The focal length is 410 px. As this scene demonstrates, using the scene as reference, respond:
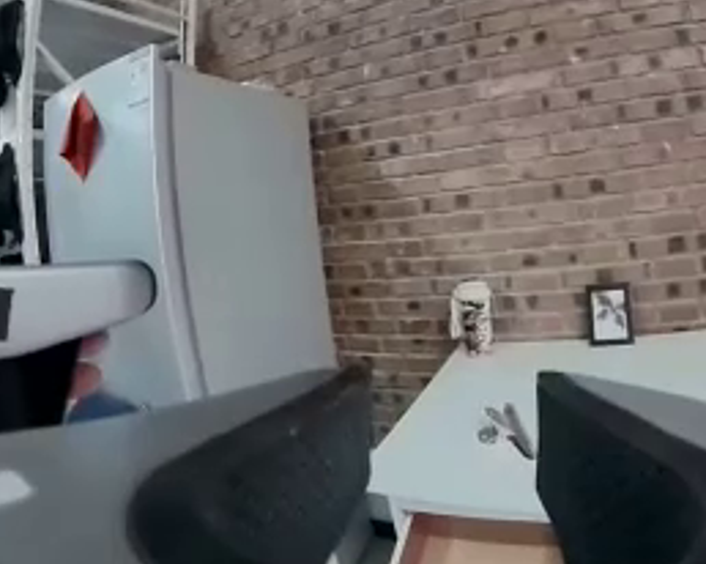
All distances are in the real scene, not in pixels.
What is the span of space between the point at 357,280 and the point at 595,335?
26.61 inches

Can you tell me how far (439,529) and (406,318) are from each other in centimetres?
57.6

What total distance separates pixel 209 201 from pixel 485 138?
66.8 cm

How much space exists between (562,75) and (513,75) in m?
0.126

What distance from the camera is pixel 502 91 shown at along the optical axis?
0.903 metres

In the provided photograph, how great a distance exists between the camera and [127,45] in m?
1.282

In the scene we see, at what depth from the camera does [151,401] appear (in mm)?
865

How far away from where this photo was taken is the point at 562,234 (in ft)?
3.029

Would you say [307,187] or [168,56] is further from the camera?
[168,56]

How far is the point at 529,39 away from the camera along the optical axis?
831mm

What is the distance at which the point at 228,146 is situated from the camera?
891 mm

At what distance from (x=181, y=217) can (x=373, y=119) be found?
1.928 feet

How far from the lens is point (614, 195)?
2.744 feet

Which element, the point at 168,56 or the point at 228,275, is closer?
the point at 228,275

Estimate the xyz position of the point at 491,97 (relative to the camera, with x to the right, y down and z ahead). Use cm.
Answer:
(33.8, -45.9, 92.0)

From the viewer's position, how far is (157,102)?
712 mm

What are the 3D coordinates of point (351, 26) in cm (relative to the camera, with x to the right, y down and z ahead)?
(-3.3, -73.4, 106.1)

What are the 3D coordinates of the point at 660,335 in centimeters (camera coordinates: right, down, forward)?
(72.8, 16.9, 84.7)

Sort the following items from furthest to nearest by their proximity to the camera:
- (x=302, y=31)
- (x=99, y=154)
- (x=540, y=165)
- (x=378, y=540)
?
(x=378, y=540)
(x=302, y=31)
(x=540, y=165)
(x=99, y=154)

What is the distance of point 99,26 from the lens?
1.112 meters

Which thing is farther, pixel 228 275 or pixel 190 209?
pixel 228 275

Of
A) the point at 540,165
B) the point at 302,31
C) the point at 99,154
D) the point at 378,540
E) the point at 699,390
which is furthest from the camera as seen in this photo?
the point at 378,540

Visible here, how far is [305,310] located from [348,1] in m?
0.898
